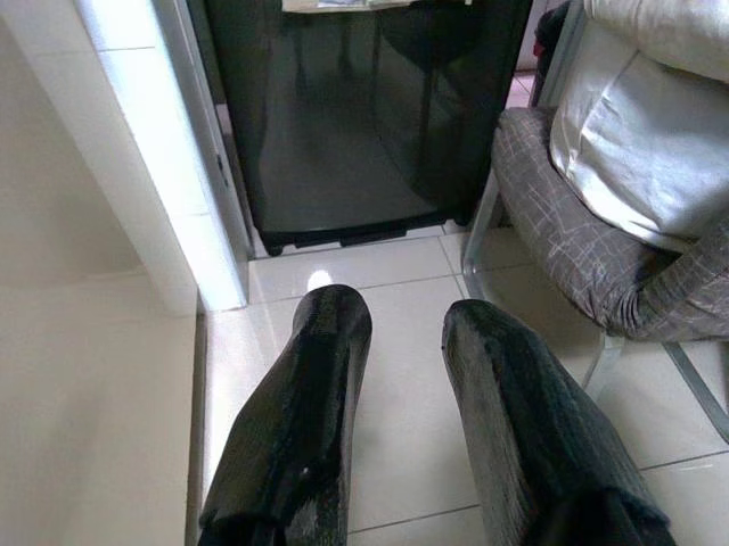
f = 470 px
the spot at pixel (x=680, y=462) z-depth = 0.768 metres
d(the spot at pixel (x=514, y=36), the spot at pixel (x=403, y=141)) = 0.271 metres
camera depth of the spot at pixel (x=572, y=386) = 0.066 metres
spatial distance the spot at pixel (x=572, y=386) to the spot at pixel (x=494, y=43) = 0.893 metres
